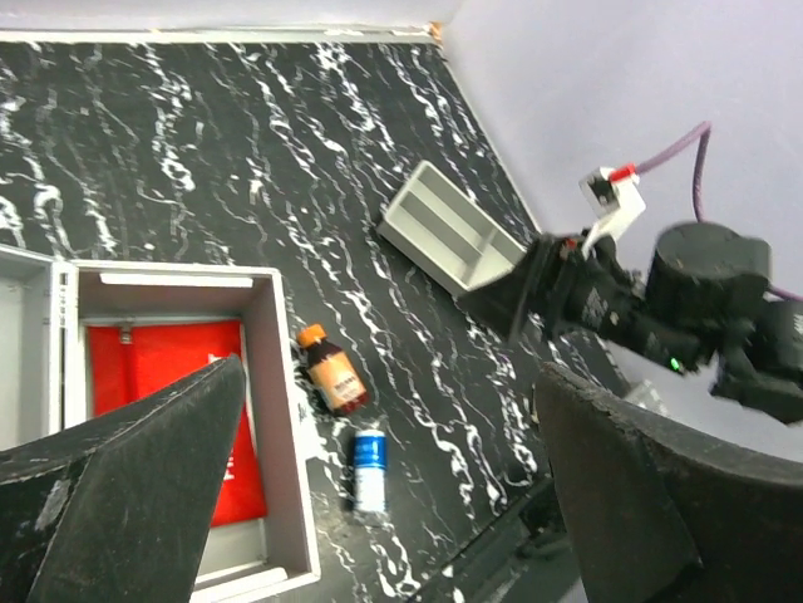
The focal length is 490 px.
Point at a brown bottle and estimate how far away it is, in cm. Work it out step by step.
Pixel: (330, 369)
Opposite edges: (306, 329), (354, 410)
Apparent span = √((354 − 306)² + (410 − 329)²) = 94 px
Real span ≈ 9.9 cm
Depth = focal length × real span / apparent span = 490 × 9.9 / 94 = 51.6 cm
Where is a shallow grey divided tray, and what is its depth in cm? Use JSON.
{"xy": [433, 222], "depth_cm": 70.6}
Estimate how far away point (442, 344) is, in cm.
65.2
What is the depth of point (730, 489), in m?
0.062
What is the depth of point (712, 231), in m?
0.339
